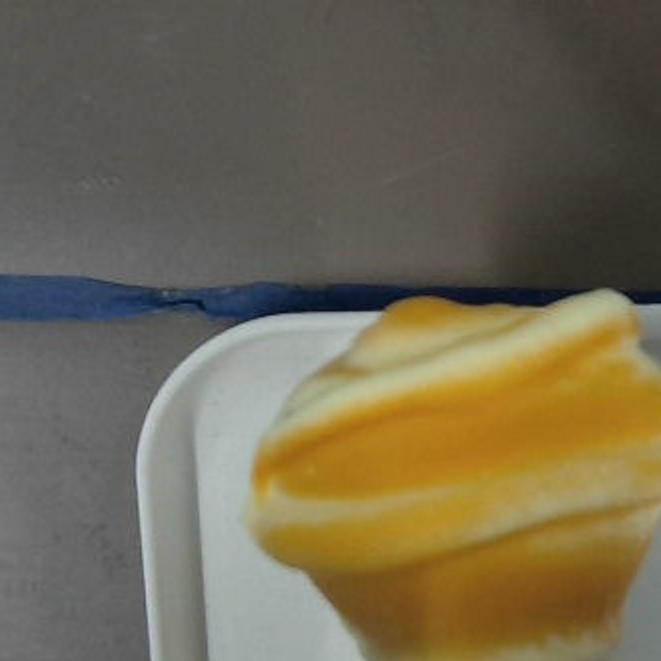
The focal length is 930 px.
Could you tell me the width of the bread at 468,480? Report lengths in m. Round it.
I'd say 0.06 m.
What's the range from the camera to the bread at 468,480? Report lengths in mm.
The camera is 119 mm from the bread at 468,480.
